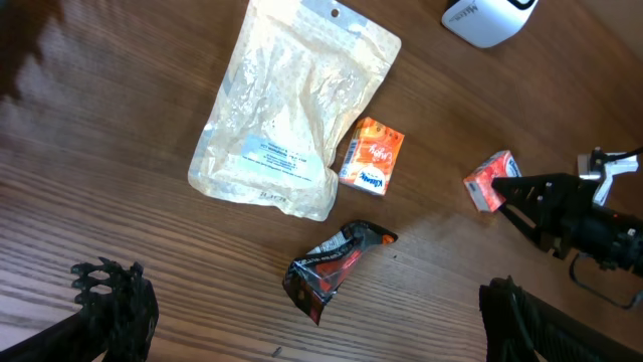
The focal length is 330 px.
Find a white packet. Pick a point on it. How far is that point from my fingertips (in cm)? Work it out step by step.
Where the fingertips would meet: pixel (319, 297), depth ≈ 9.5 cm
White packet: pixel (313, 56), depth ≈ 32.4 cm
Ahead = object depth − fingertip depth = 32.4 − 9.5 = 22.9 cm
Right of the fingertips ≈ -0.8 cm
Down from the fingertips ≈ -15.8 cm
Distance = √(ahead² + right² + down²) = √(22.9² + (-0.8)² + (-15.8)²) = 27.8 cm
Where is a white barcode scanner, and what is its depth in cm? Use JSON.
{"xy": [485, 20], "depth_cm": 38.7}
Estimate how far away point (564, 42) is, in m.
0.508
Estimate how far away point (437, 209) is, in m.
0.427
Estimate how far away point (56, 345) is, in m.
0.061
